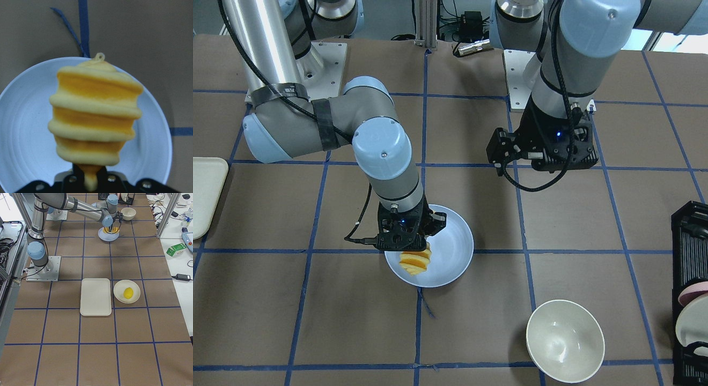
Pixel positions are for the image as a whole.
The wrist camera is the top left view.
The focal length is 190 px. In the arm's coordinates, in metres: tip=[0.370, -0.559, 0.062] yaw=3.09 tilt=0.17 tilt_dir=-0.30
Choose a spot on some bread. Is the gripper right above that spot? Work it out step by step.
Bread: at (95, 117)
Spot straight below the gripper: (86, 163)
Error right in the picture ≈ 0.011 m
Error up in the picture ≈ 0.047 m
Picture right, in the arm's axes = (cos(yaw), sin(yaw)) = (cos(3.09), sin(3.09)) = (-0.999, 0.052)
Picture up, in the arm's axes = (-sin(yaw), cos(yaw)) = (-0.052, -0.999)
Move = error right × picture right + error up × picture up = 0.011 × (-0.999, 0.052) + 0.047 × (-0.052, -0.999) = (-0.013, -0.046) m
New position = tip + move = (0.370, -0.559) + (-0.013, -0.046) = (0.357, -0.605) m
Length of the move = √((-0.013)² + (-0.046)²) = 0.048 m
Lined up (within 0.02 m)? 0.048 ≥ 0.02, so no
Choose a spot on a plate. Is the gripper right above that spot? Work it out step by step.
Plate: at (20, 132)
Spot straight below the gripper: (86, 163)
Error right in the picture ≈ -0.088 m
Error up in the picture ≈ 0.009 m
Picture right, in the arm's axes = (cos(yaw), sin(yaw)) = (cos(3.09), sin(3.09)) = (-0.999, 0.052)
Picture up, in the arm's axes = (-sin(yaw), cos(yaw)) = (-0.052, -0.999)
Move = error right × picture right + error up × picture up = -0.088 × (-0.999, 0.052) + 0.009 × (-0.052, -0.999) = (0.087, -0.014) m
New position = tip + move = (0.370, -0.559) + (0.087, -0.014) = (0.457, -0.573) m
Length of the move = √(0.087² + (-0.014)²) = 0.088 m
Lined up (within 0.02 m)? 0.088 ≥ 0.02, so no
